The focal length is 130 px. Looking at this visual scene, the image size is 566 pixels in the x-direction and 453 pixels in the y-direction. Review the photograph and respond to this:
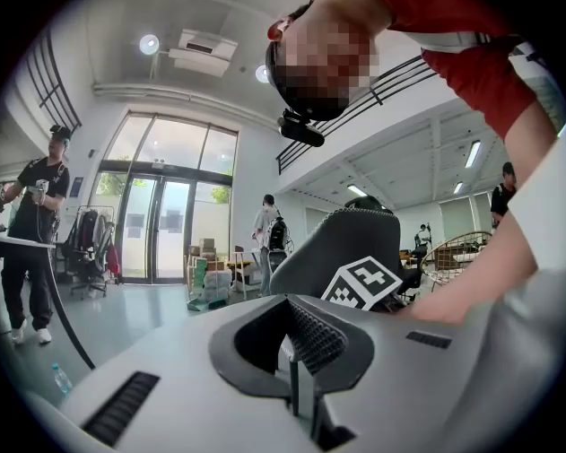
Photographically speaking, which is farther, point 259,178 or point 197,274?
point 259,178

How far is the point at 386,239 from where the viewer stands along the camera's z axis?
303mm

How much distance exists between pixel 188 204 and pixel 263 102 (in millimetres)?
3846

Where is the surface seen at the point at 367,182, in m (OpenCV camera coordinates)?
(2.348, -1.237, 3.339)

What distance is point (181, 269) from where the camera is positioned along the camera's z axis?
8.148ft

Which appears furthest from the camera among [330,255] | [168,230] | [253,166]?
[253,166]

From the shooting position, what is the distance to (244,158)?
11.131 ft

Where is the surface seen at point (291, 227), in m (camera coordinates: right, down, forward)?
(0.236, 0.027, 3.961)

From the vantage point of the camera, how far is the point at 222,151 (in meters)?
3.31

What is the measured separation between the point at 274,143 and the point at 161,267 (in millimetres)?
4620

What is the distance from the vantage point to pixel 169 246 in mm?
2415

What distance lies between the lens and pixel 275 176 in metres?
3.89

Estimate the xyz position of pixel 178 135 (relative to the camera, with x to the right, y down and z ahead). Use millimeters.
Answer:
(-2741, -2399, 2682)

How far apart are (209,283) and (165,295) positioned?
0.98m

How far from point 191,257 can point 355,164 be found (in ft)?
13.11

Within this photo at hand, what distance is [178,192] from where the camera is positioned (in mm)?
2647

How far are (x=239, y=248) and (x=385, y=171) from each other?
393.8 centimetres

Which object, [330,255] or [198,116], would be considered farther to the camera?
[198,116]

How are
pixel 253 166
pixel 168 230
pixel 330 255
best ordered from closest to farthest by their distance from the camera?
pixel 330 255 < pixel 168 230 < pixel 253 166

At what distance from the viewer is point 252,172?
347.2cm

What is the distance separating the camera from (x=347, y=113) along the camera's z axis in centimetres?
203.4

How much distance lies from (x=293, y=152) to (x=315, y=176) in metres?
0.90

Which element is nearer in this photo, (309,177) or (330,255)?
(330,255)
